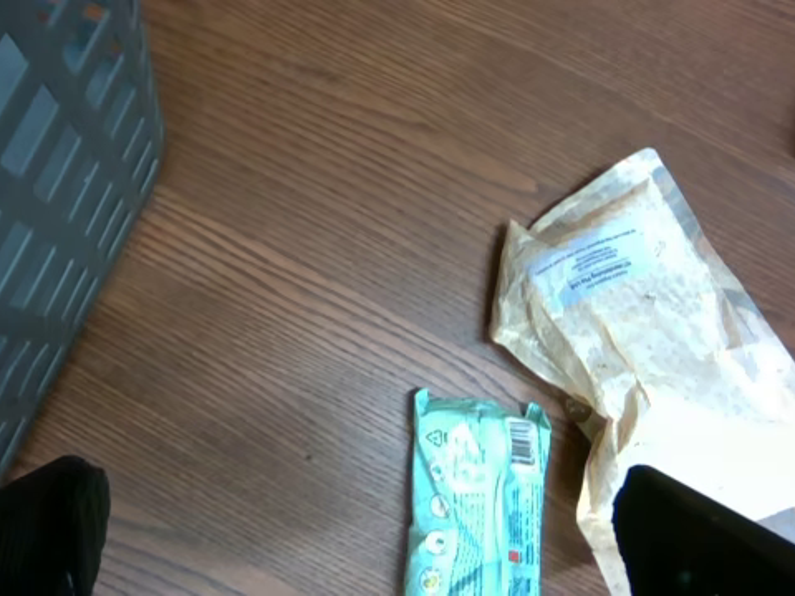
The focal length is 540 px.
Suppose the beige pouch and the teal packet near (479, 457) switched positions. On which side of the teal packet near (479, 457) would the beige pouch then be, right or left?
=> left
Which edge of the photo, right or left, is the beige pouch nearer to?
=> right
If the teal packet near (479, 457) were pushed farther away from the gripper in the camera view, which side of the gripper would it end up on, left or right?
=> right
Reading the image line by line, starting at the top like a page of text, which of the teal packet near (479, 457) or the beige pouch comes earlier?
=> the beige pouch
